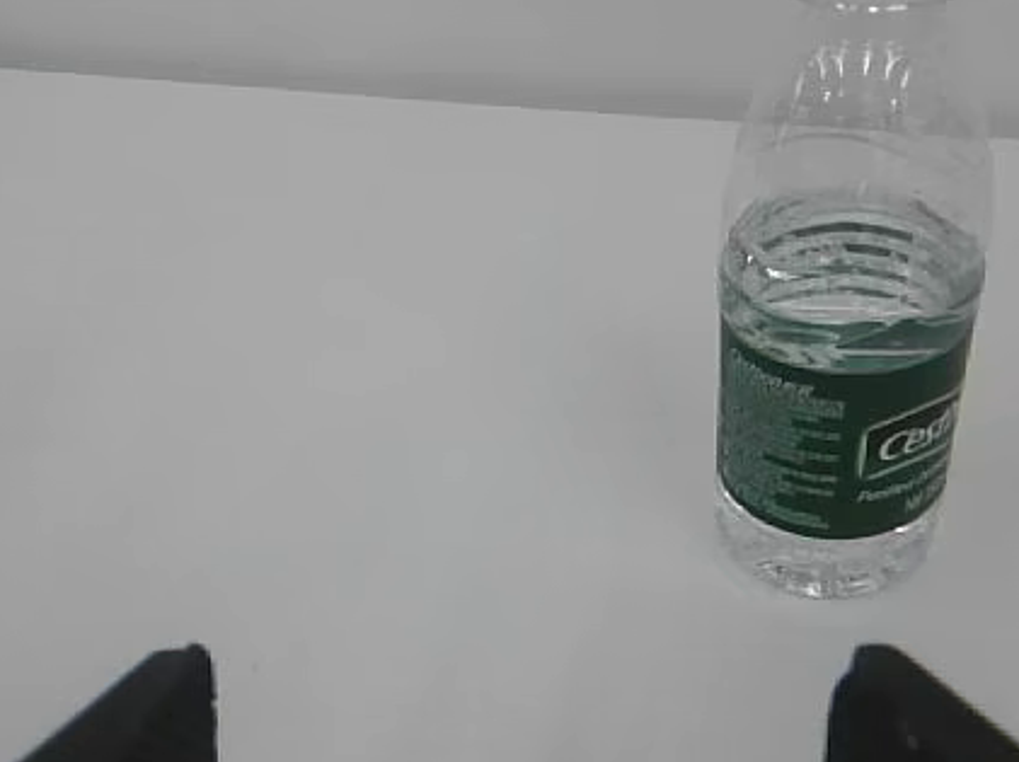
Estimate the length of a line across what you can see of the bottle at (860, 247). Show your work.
True span ~ 5.5 cm
Opposite edges: (727, 234), (982, 260)
Apparent span = sqrt((982 - 727)**2 + (260 - 234)**2) = 256 px
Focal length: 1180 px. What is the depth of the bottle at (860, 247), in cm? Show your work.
Depth = focal length * true span / apparent span = 1180 * 5.5 / 256 = 25.4 cm
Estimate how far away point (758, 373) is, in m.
0.278
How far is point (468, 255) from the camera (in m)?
0.456
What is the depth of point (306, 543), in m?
0.350
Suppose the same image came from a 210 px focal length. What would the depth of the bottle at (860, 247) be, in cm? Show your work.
Depth = focal length * true span / apparent span = 210 * 5.5 / 256 = 4.5 cm
